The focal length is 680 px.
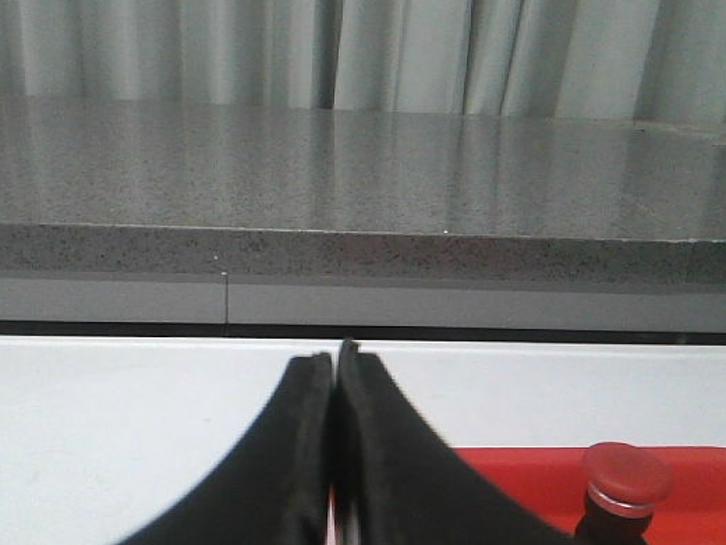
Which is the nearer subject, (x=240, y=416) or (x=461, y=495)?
(x=461, y=495)

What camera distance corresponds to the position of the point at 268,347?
0.571m

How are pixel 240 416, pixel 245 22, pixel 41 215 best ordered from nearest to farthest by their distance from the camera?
pixel 240 416 → pixel 41 215 → pixel 245 22

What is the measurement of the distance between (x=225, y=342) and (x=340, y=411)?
1.582 feet

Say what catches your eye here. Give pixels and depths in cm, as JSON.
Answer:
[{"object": "red button", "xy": [626, 473], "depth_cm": 30.9}]

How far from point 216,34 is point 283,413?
1017 mm

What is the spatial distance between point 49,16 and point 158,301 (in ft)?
2.228

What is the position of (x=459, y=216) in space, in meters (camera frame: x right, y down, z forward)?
(0.085, -0.049, 0.607)

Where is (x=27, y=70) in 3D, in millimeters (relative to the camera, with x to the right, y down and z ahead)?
(-516, -310, 1024)

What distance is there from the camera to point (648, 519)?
1.008 feet

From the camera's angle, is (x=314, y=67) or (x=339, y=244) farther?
(x=314, y=67)

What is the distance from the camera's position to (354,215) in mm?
594

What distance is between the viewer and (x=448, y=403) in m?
0.510

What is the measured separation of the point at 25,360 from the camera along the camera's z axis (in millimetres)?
533

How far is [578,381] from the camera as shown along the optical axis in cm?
54.6

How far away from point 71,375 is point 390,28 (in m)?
0.762

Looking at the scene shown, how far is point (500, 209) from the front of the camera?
0.631 metres

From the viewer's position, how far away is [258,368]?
539 millimetres
